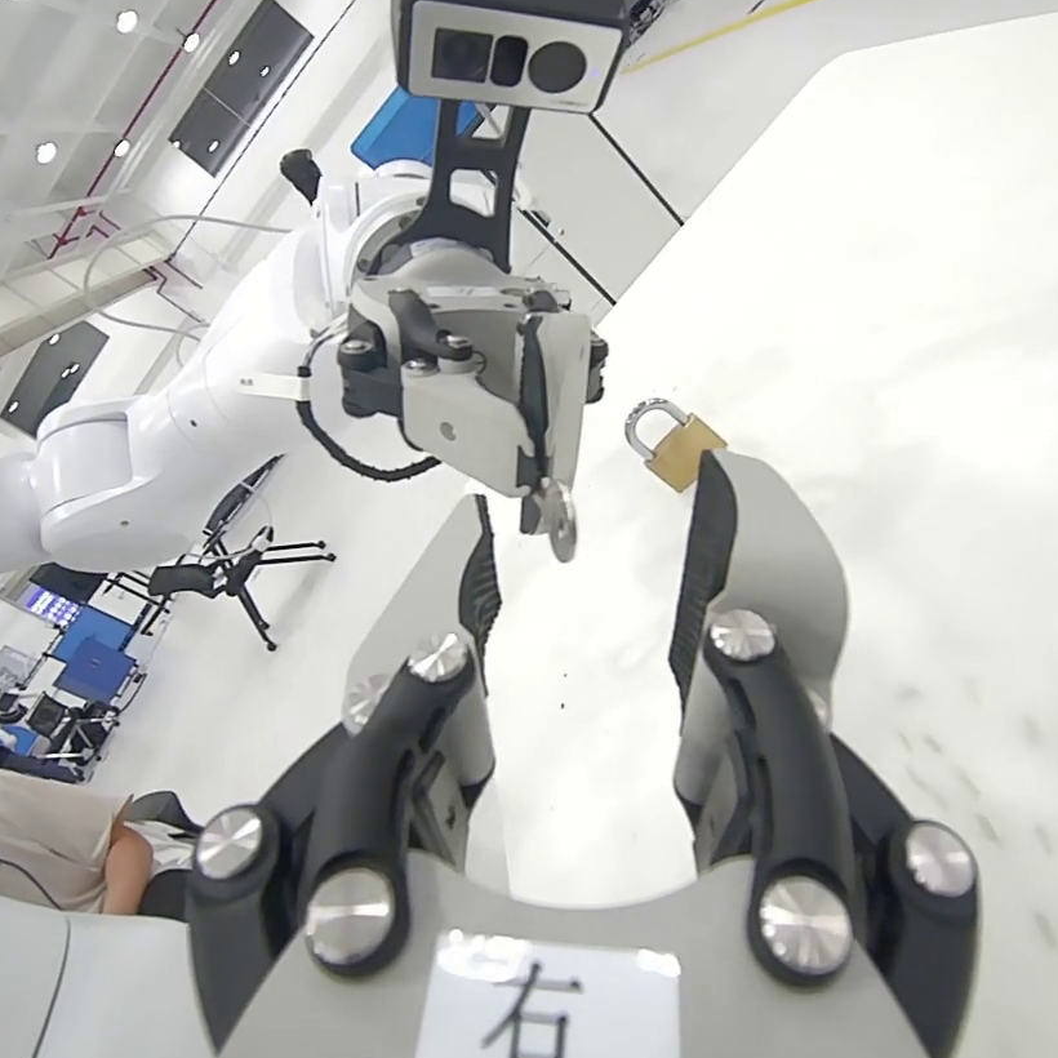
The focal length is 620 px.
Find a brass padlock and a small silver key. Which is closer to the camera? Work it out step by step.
Brass padlock: pixel (676, 443), depth ≈ 39.0 cm
Small silver key: pixel (561, 520), depth ≈ 16.1 cm
Comparison: 16.1 < 39.0
Closer: small silver key
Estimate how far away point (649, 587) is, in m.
0.376
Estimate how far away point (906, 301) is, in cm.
33.3
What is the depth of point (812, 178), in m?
0.483
